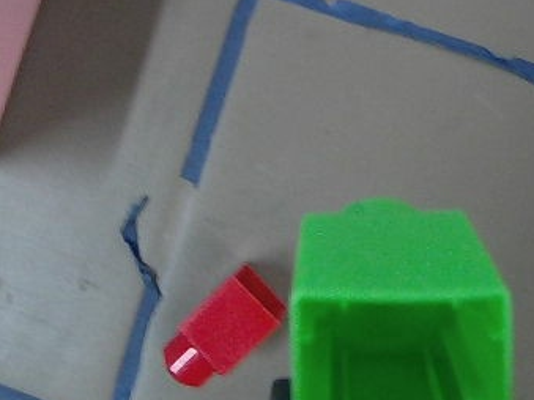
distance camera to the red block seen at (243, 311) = 13 inches
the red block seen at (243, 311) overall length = 2 inches
